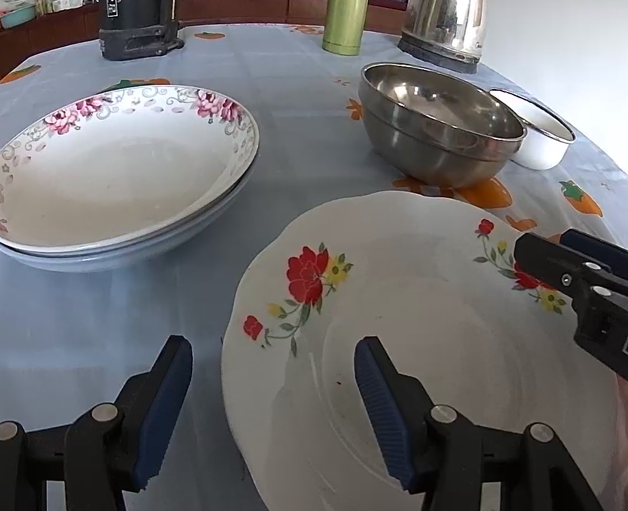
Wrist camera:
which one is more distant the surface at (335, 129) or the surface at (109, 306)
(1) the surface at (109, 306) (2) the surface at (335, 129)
(2) the surface at (335, 129)
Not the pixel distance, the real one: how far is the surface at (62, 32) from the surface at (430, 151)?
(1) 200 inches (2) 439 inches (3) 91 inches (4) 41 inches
(3) 91 inches
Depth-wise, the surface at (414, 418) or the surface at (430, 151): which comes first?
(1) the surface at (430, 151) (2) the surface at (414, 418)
(2) the surface at (414, 418)
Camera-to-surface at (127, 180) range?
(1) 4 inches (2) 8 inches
(2) 8 inches
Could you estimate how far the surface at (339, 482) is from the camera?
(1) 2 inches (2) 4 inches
(2) 4 inches
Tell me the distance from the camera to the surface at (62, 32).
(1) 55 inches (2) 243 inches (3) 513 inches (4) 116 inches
(1) 55 inches
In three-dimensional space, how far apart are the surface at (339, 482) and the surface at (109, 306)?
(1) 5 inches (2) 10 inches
(1) 5 inches
